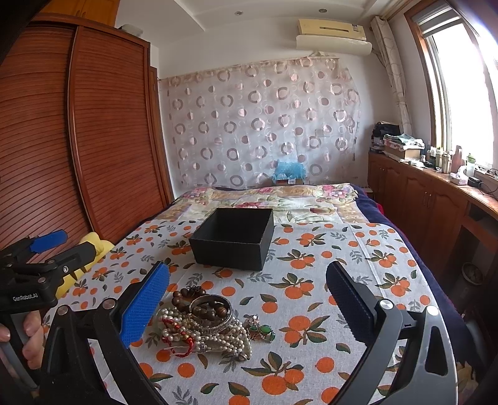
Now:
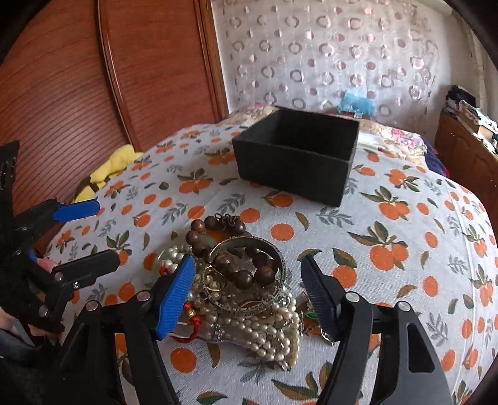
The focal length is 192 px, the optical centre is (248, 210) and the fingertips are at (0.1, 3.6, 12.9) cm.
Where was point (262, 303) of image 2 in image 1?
[222, 323]
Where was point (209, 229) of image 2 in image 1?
[184, 296]
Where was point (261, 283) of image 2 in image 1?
[221, 317]
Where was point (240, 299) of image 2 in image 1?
[211, 326]
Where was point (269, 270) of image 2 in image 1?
[223, 309]
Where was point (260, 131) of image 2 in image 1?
[205, 229]
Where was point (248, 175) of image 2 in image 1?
[201, 261]
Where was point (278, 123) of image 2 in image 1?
[217, 221]
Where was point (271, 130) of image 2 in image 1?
[212, 227]
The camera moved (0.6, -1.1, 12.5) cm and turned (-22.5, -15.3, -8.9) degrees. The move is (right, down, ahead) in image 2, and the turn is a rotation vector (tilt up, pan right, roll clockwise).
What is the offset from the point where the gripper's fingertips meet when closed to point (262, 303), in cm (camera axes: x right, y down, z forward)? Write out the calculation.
Same point in image 1: (222, 323)
Lens distortion: too large to triangulate
Depth ≈ 11.0 cm
Right of the camera ≈ 0.9 cm
Down from the camera ≈ 5.9 cm
Offset = (right, down, depth) − fingertips = (0.9, 5.9, 11.0) − (0.1, 3.6, 12.9) = (0.8, 2.3, -1.9) cm
Would the fingertips close on that exact spot? maybe
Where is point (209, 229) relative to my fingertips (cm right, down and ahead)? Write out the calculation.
Same point in image 1: (184, 296)
Lens distortion: too large to triangulate
Depth ≈ 17.9 cm
Right of the camera = (x − centre x) × depth / focal length = (209 − 248) × 17.9 / 192 = -3.6 cm
Down from the camera = (y − centre y) × depth / focal length = (229 − 210) × 17.9 / 192 = 1.8 cm
Offset = (right, down, depth) − fingertips = (-3.6, 1.8, 17.9) − (0.1, 3.6, 12.9) = (-3.7, -1.8, 5.0) cm
Would the fingertips close on that exact spot? no
